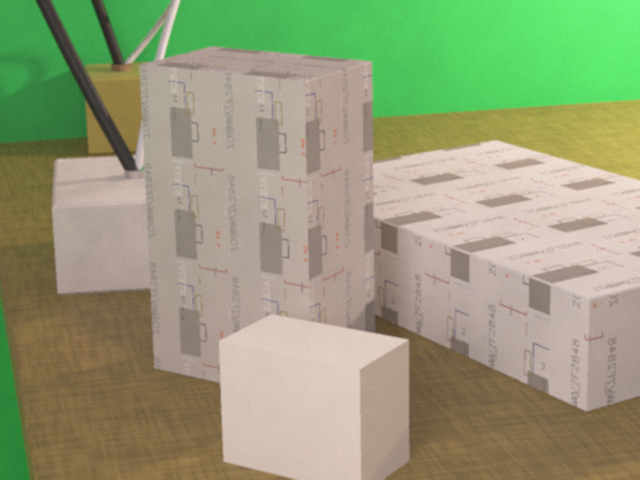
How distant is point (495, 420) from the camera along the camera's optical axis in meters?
0.789

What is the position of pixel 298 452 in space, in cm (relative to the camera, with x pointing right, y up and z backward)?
(-0.9, -9.2, -72.5)

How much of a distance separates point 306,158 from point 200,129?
6.2 centimetres

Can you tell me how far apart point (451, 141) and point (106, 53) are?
29.6 centimetres

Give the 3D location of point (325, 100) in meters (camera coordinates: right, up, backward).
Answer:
(0.003, 0.066, -0.786)

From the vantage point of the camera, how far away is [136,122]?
1335 mm

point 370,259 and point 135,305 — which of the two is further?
point 135,305

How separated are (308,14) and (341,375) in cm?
75.9

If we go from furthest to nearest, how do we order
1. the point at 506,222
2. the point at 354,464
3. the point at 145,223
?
the point at 145,223, the point at 506,222, the point at 354,464

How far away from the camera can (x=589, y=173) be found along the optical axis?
101.2 centimetres

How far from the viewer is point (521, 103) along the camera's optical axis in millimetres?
1485

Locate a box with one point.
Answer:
[255,197]

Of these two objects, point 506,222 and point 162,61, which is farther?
point 506,222

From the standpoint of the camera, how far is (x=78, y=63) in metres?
1.017

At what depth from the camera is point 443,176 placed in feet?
3.319

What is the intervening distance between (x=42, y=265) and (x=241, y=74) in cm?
30.8

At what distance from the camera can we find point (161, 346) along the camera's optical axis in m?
0.857

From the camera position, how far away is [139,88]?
4.355 ft
